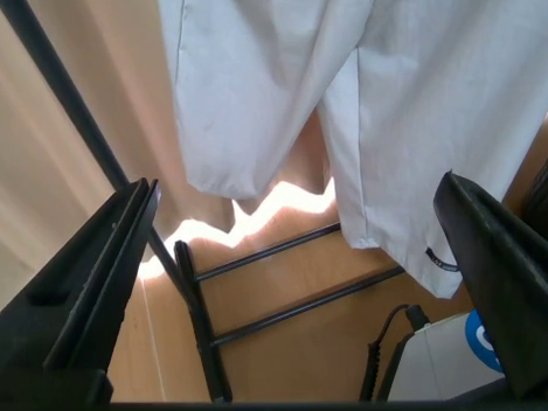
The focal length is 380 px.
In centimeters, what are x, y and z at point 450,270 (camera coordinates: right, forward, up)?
(24.4, 54.0, -9.0)

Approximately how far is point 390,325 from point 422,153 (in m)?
0.487

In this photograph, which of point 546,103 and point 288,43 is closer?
point 546,103

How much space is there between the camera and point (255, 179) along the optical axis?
0.708 metres

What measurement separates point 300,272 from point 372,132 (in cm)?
48.7

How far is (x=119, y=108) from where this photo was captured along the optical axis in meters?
0.673

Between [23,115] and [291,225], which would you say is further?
[291,225]

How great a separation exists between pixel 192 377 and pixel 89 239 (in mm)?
770

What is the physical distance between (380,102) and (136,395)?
0.732 m

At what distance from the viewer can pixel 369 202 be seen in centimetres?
58.6

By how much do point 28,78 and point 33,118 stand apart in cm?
8.9

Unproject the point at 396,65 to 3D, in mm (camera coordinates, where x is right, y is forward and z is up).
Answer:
(133, 424, 154)

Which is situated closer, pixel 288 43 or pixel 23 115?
pixel 288 43

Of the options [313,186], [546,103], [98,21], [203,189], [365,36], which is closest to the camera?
[546,103]

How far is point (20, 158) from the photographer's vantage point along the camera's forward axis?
2.160 ft

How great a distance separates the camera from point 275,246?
0.949m

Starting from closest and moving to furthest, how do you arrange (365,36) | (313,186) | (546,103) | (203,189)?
(546,103) < (365,36) < (203,189) < (313,186)

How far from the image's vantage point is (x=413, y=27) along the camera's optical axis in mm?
380

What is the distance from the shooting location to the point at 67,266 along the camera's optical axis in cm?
10.6

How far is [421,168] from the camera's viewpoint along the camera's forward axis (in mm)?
468

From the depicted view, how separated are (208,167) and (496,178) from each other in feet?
1.520

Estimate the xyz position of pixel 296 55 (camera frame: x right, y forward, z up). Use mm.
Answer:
(25, 461, 181)

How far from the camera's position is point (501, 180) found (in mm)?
398
